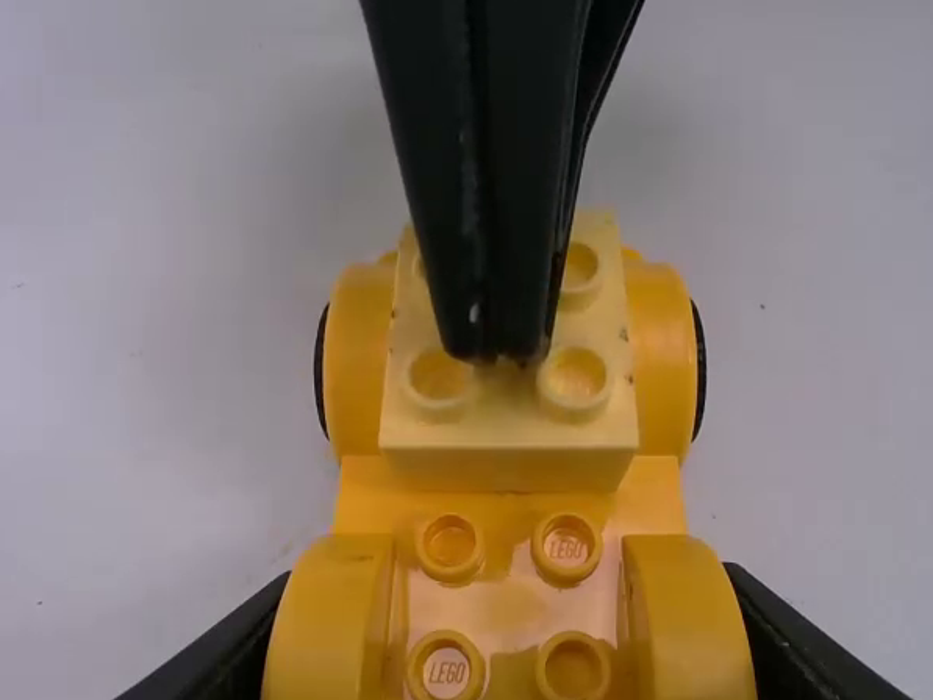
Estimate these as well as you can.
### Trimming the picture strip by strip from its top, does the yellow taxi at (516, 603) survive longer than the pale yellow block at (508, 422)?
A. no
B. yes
B

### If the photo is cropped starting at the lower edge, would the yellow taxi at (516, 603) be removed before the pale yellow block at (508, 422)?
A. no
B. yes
B

